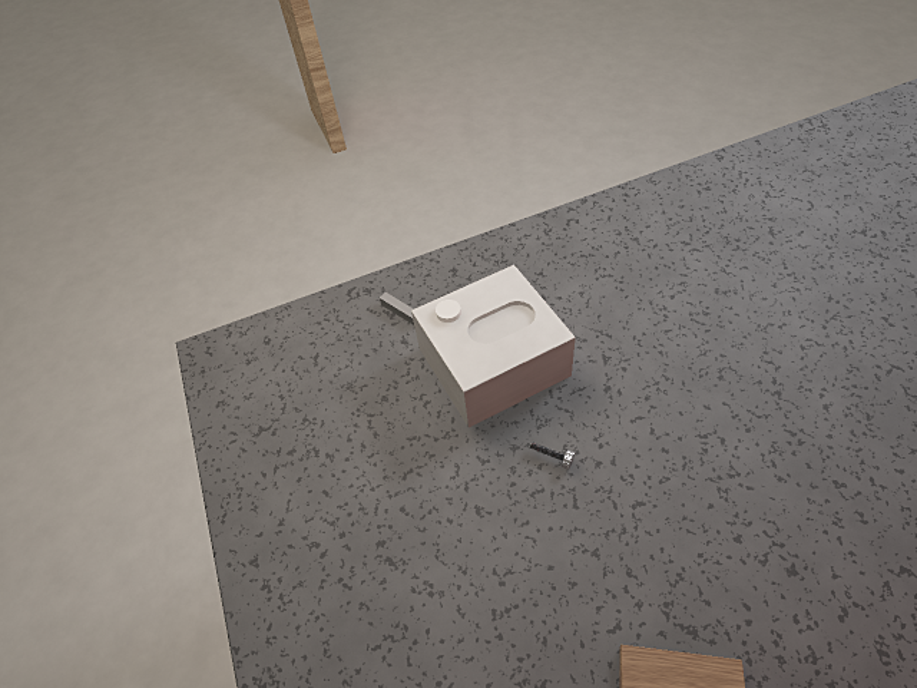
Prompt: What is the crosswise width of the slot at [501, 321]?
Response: 4.0 centimeters.

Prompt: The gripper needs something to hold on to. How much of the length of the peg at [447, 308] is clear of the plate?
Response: 0.7 centimeters.

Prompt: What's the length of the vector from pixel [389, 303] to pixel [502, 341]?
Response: 19.4 centimeters.

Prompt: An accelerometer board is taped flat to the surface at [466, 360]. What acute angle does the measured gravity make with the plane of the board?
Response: 90 degrees.

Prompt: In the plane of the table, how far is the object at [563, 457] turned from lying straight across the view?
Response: 27 degrees.

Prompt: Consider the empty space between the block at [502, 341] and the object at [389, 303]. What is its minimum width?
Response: 3.3 centimeters.

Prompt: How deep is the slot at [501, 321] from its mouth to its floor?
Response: 0.7 centimeters.

